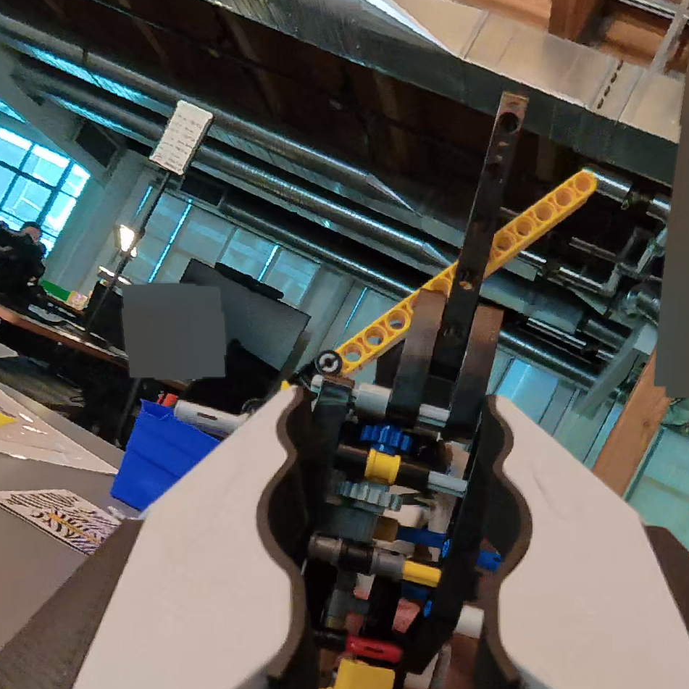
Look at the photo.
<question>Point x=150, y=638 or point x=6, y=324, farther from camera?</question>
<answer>point x=6, y=324</answer>
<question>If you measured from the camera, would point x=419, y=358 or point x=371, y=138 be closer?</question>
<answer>point x=419, y=358</answer>
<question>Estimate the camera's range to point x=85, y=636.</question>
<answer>7.2 cm</answer>
